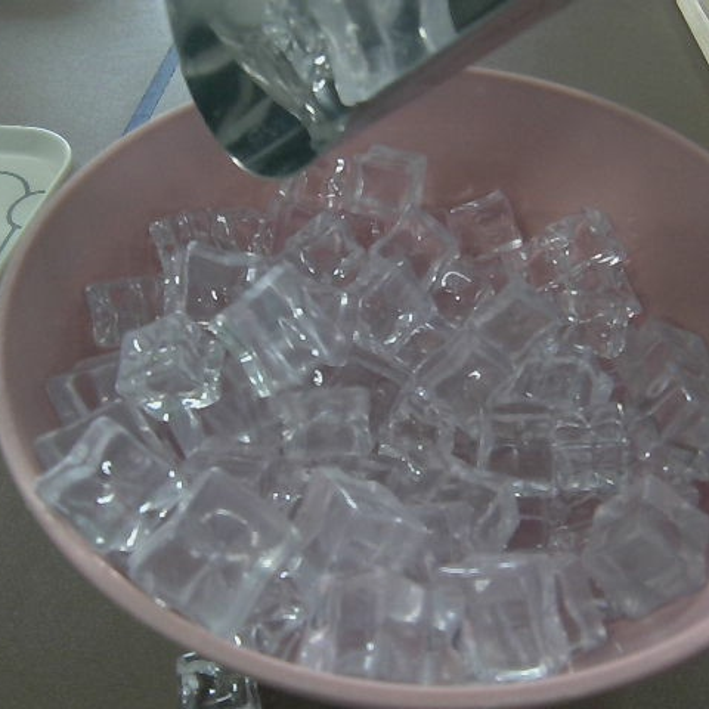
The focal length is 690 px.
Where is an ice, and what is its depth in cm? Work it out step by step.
Location: (170, 361)
Endpoints: (117, 385), (220, 349)
Size in pixels = sqrt((220 - 117)**2 + (385 - 349)**2) = 109 px
Actual size ~ 2.7 cm
Distance = focal length * actual size / size in pixels = 690 * 2.7 / 109 = 17.1 cm
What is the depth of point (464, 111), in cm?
23.7
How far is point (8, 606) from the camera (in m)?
0.207
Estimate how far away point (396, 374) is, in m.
0.198
